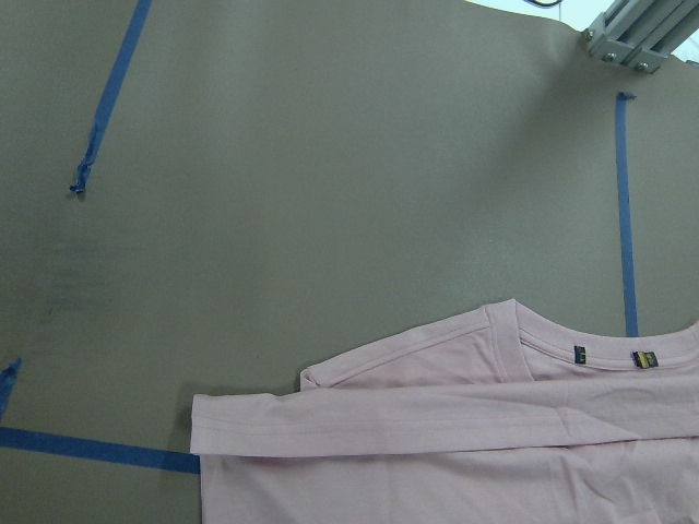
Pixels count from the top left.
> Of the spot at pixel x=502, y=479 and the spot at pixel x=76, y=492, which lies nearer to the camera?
spot at pixel x=76, y=492
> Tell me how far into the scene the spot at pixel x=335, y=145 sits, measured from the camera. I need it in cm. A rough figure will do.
38
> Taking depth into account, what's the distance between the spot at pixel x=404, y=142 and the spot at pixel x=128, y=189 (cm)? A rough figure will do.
20
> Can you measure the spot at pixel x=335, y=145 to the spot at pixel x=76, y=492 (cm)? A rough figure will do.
27
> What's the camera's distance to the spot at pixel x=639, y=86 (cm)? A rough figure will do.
45
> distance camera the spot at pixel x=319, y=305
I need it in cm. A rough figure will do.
34
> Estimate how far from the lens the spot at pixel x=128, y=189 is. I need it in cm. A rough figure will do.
33
